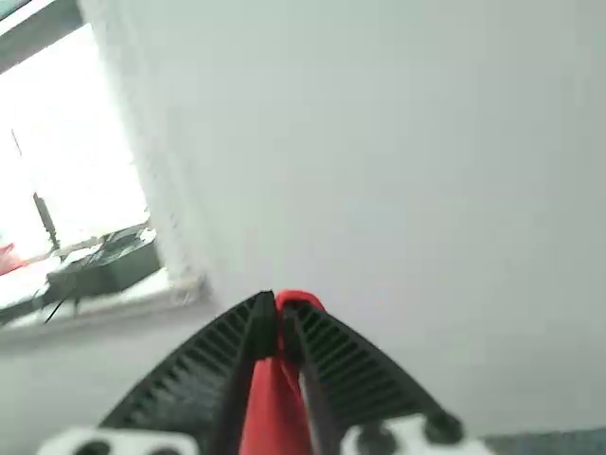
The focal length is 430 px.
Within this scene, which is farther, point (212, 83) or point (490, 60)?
point (212, 83)

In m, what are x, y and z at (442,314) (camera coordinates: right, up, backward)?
(0.173, -0.105, -0.522)

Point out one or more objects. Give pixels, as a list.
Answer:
- red shirt (270, 417)

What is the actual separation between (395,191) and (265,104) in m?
0.192

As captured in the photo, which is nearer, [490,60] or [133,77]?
[490,60]

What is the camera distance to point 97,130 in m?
1.125

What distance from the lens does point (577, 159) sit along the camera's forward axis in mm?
437

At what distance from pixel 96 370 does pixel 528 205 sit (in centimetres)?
69.3

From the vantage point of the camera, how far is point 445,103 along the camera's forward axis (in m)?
0.467

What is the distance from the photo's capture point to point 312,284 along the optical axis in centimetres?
57.3

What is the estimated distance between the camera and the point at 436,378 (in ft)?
1.770

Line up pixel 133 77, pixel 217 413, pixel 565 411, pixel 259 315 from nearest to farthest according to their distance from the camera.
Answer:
pixel 217 413 < pixel 259 315 < pixel 565 411 < pixel 133 77

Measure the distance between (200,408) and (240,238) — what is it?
51.1 centimetres

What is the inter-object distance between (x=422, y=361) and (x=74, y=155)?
1.054m

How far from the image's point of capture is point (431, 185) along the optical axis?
0.494 m

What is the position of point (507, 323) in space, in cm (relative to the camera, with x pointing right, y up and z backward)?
(24.1, -11.1, -49.9)

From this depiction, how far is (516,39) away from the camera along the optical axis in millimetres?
431

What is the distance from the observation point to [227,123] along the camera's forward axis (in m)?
0.551
